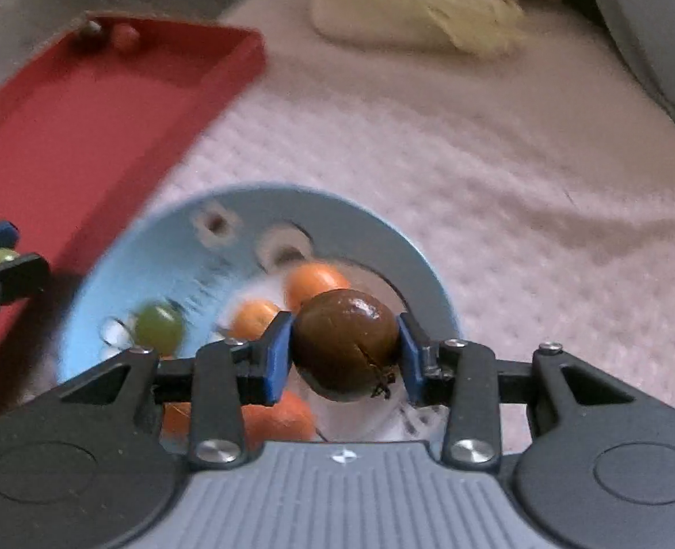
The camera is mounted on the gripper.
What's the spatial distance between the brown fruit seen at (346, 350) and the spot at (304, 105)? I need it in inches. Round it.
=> 9
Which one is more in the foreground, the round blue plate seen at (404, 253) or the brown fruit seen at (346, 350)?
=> brown fruit
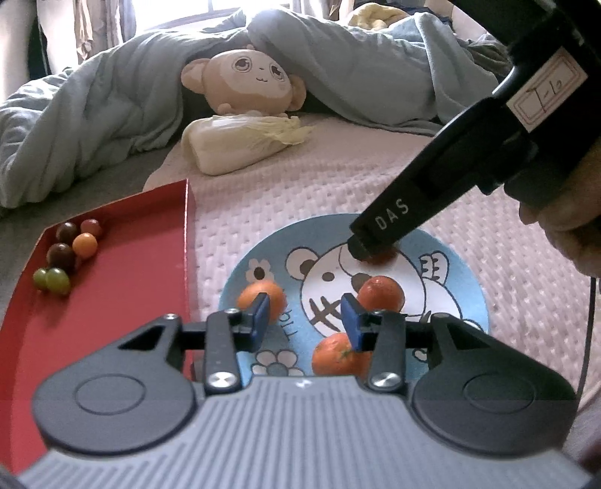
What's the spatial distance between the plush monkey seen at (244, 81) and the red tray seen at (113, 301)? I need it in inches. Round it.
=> 15
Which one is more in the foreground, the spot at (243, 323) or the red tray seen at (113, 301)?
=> spot at (243, 323)
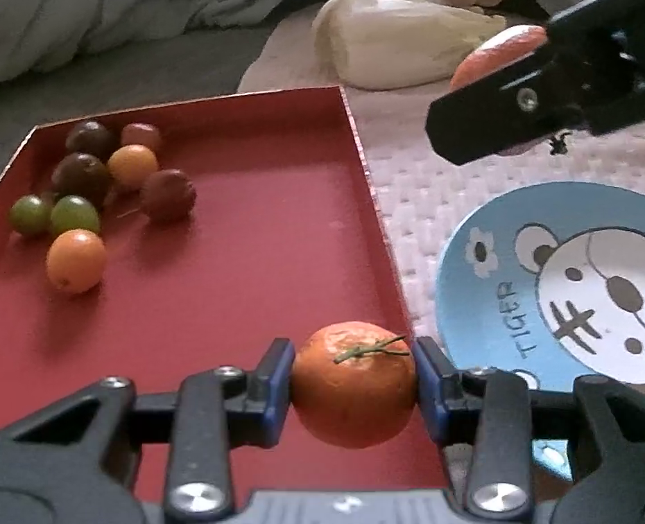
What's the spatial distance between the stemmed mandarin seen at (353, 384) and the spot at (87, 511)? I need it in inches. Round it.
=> 3
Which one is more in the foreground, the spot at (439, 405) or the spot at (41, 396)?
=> spot at (439, 405)
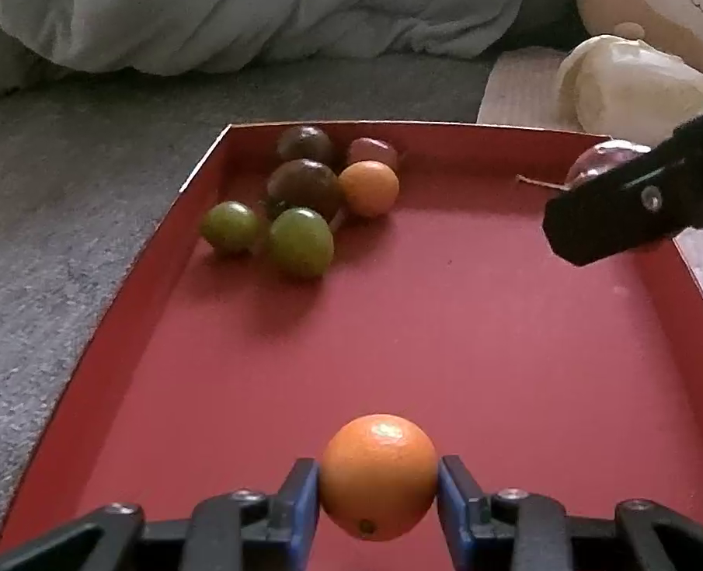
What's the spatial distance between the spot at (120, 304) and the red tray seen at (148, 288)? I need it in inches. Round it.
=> 1
